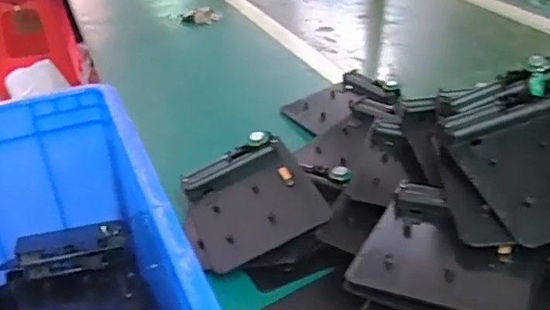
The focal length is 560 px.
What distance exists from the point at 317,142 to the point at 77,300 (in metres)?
0.325

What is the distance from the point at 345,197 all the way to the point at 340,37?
579 millimetres

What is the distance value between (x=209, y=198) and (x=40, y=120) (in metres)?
0.280

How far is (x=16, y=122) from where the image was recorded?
2.211 ft

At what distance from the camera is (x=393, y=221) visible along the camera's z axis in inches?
17.06

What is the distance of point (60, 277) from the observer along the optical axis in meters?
0.668

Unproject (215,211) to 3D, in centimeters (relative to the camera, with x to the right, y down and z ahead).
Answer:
(-5.6, 5.3, 52.4)

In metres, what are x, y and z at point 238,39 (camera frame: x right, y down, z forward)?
(-0.099, -0.316, 1.524)

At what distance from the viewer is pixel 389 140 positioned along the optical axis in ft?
1.827

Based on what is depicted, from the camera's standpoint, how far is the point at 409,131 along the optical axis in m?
0.541

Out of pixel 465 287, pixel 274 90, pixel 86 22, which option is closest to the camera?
pixel 465 287

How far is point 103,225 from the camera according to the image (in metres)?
0.772

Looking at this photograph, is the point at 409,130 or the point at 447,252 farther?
the point at 409,130

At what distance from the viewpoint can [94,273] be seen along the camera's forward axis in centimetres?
66.8

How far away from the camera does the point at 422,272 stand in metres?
0.372

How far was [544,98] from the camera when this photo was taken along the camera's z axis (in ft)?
1.447

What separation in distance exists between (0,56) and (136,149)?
2334mm

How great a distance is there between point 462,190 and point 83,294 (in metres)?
0.442

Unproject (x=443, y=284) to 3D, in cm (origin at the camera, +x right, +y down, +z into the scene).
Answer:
(11.0, 8.4, 36.1)

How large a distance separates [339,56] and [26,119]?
0.499 metres

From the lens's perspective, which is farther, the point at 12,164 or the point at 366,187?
the point at 12,164

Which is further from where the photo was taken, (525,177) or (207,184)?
(207,184)

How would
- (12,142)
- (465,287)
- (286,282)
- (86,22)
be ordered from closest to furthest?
(465,287)
(286,282)
(12,142)
(86,22)
